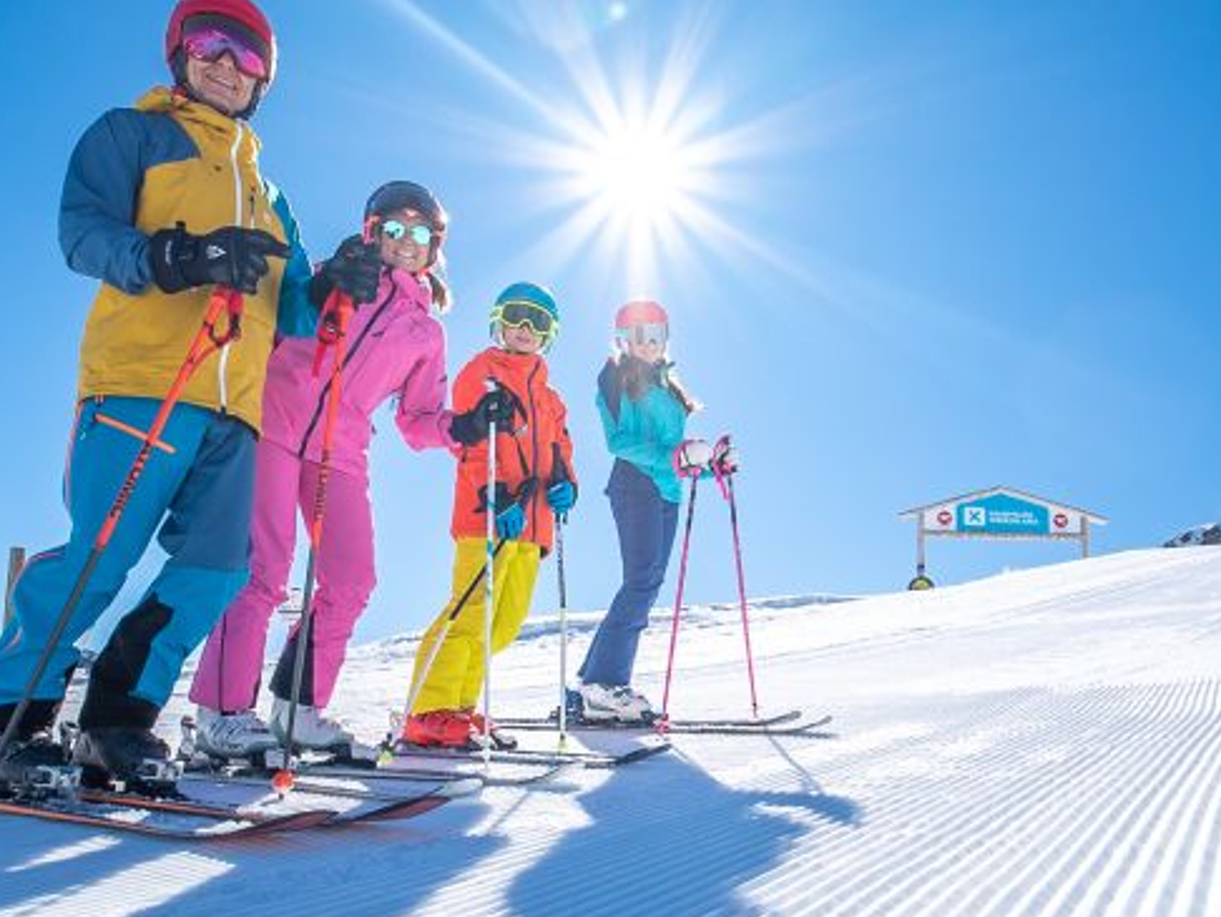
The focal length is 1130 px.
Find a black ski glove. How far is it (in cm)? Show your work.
Pixel: (212, 257)
Endpoints: (146, 262), (290, 255)
Size in the image = sqrt((290 - 146)**2 + (262 - 255)**2) = 144 px
True size ~ 29.4 cm
Depth = focal length * true size / size in the image = 1130 * 29.4 / 144 = 230.7 cm
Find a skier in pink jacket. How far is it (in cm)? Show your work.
Pixel: (345, 461)
Endpoints: (244, 757), (425, 189)
Size in the image = sqrt((425 - 244)**2 + (757 - 189)**2) = 596 px
True size ~ 175.5 cm
Depth = focal length * true size / size in the image = 1130 * 175.5 / 596 = 332.7 cm
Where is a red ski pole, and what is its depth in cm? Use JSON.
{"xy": [111, 521], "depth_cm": 232.1}
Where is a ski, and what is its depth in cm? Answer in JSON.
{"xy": [99, 810], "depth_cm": 232.3}
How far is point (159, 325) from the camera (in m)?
2.449
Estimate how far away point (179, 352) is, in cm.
246.5
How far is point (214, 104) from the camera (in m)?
2.738
